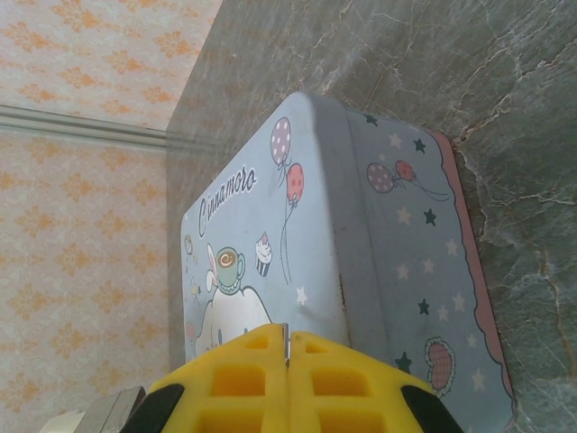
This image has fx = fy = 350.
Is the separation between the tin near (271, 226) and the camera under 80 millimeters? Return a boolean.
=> false
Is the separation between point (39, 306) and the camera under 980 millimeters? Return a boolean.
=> true
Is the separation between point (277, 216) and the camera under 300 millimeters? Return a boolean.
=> true
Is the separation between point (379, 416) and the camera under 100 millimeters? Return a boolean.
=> true
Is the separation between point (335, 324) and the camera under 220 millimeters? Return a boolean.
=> true
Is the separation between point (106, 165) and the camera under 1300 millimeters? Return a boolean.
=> true
